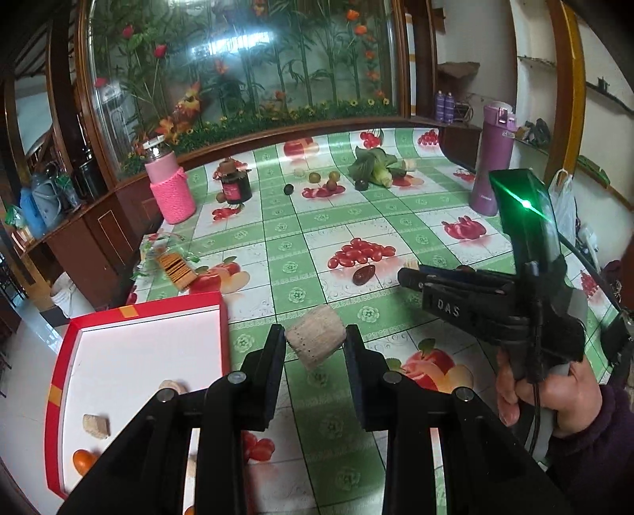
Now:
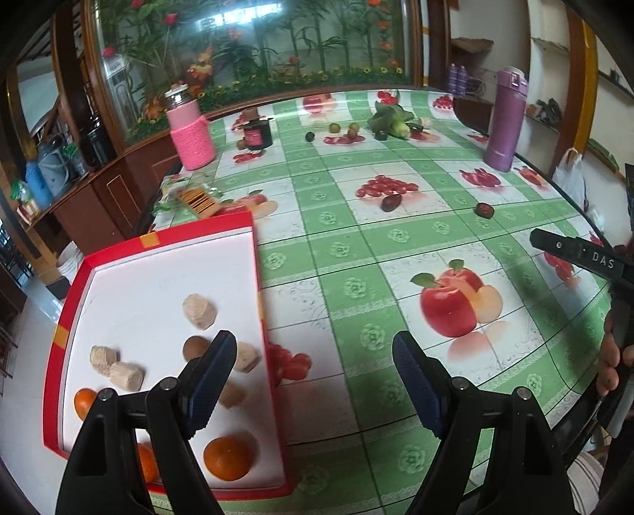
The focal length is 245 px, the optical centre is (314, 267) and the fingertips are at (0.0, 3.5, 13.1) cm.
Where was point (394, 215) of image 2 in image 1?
[365, 289]
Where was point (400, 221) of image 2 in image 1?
[372, 296]
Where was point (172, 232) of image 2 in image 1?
[148, 306]
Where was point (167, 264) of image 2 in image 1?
[144, 336]
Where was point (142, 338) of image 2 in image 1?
[127, 410]
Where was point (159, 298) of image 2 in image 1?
[138, 372]
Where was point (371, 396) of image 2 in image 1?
[328, 480]
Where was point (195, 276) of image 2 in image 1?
[170, 354]
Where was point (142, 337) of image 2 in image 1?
[126, 409]
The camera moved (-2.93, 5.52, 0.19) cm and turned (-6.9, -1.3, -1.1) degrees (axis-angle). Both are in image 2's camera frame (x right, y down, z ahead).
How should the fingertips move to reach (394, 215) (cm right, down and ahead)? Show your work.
Same point in image 1: (365, 289)
Lens distortion: too large to triangulate
Depth by eye ≈ 27.7 cm
Right of the camera ≈ 9.5 cm
Down from the camera ≈ -6.3 cm
Offset = (right, down, depth) - fingertips = (9.5, -6.3, 27.7) - (0.0, 3.5, 13.1) = (9.5, -9.8, 14.6) cm
Between the fingers? no
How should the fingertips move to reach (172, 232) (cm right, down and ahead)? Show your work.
Same point in image 1: (148, 306)
Lens distortion: too large to triangulate
Depth by eye ≈ 25.0 cm
Right of the camera ≈ -16.6 cm
Down from the camera ≈ -4.2 cm
Offset = (right, down, depth) - fingertips = (-16.6, -4.2, 25.0) - (0.0, 3.5, 13.1) = (-16.6, -7.7, 11.9) cm
Between the fingers? no
